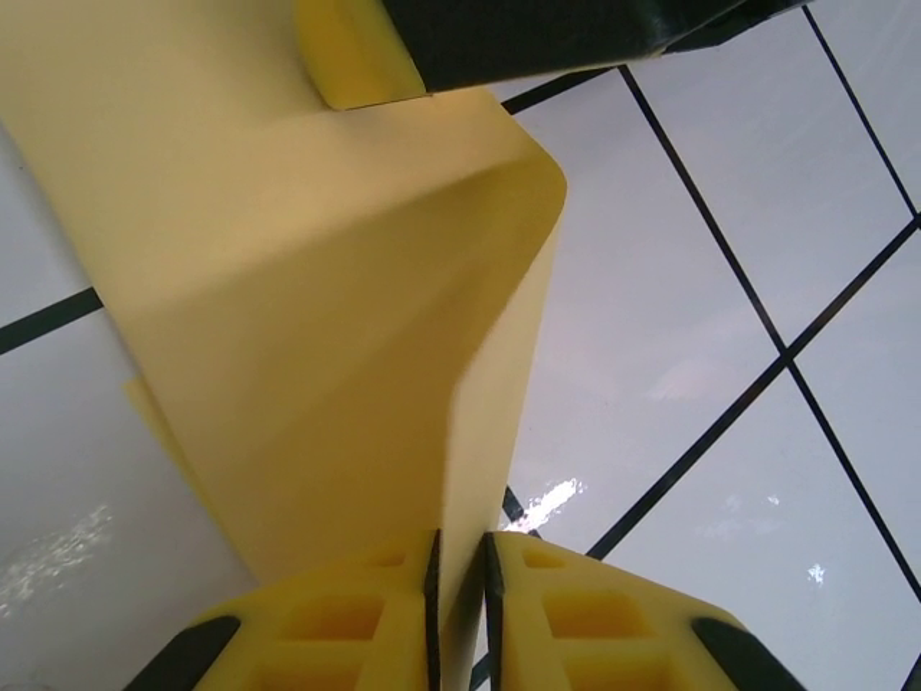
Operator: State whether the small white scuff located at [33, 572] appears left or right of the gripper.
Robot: left
